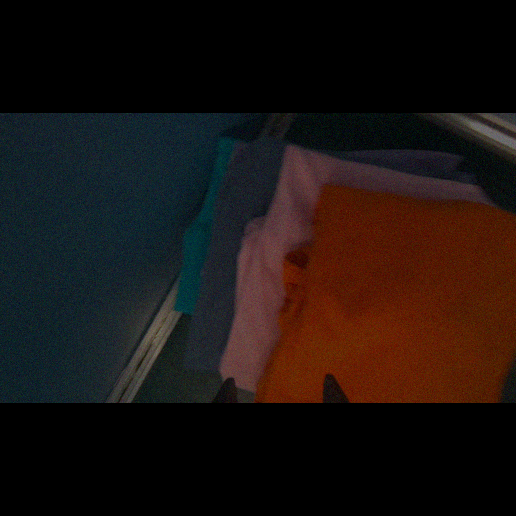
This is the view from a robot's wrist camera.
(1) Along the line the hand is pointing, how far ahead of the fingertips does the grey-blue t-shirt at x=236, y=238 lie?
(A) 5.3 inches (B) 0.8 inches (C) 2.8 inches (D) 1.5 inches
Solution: (A) 5.3 inches
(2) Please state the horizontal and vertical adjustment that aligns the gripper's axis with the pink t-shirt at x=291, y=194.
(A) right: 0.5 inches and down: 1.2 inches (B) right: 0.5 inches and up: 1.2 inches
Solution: (B) right: 0.5 inches and up: 1.2 inches
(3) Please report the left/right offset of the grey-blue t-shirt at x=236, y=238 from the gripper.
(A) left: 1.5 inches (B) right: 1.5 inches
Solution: (A) left: 1.5 inches
